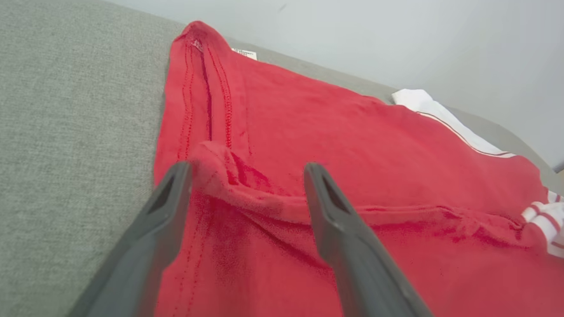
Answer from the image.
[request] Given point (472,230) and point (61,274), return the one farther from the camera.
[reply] That would be point (472,230).
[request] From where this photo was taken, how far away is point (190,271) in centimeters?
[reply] Close to 12.8cm.
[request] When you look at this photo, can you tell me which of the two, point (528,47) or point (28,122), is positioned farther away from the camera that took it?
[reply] Point (528,47), I'd say.
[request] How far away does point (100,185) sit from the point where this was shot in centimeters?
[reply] Estimated at 13.0cm.
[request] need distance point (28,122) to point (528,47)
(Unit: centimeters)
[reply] Best guess: 91.3cm.
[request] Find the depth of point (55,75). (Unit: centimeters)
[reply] Somewhere near 16.0cm.
